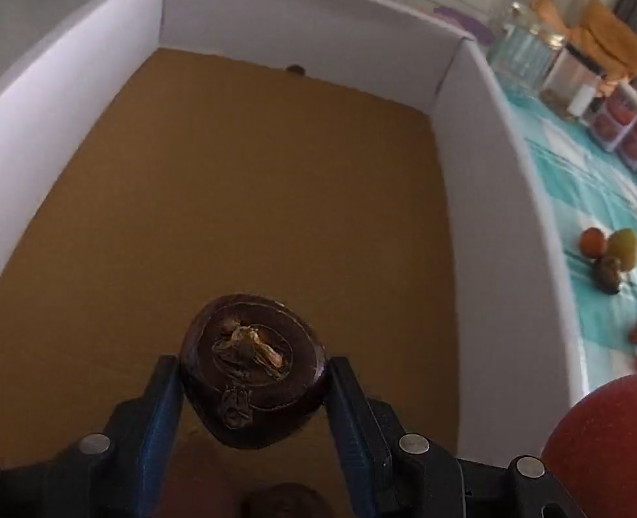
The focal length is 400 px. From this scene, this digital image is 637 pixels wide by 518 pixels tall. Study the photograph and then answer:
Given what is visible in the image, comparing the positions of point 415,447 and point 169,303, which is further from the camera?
point 169,303

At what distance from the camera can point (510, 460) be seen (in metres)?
0.161

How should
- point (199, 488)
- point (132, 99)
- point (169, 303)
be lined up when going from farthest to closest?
point (132, 99) > point (169, 303) > point (199, 488)

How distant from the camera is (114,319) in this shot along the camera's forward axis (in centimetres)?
19.3

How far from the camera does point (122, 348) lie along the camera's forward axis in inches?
7.35

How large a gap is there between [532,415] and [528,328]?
44mm

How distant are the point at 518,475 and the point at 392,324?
0.570 feet

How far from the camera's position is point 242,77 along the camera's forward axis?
13.24 inches

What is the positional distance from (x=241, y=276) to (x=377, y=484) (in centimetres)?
17.2

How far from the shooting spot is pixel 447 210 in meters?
0.313

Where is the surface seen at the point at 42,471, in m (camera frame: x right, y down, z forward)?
(-0.057, 0.046, 0.063)

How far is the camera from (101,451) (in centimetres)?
6.9

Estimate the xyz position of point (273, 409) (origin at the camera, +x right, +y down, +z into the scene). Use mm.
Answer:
(-11, 40, 103)

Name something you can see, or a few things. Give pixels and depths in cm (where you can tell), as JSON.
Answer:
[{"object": "apple", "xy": [629, 471]}, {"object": "big white-walled box", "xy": [151, 25], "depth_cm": 30.0}, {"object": "dark brown round fruit", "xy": [254, 353], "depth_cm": 11.0}]

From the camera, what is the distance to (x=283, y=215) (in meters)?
0.263

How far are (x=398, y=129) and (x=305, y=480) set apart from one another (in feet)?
0.974

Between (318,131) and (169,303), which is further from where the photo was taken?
(318,131)

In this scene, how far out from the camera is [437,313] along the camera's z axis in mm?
256
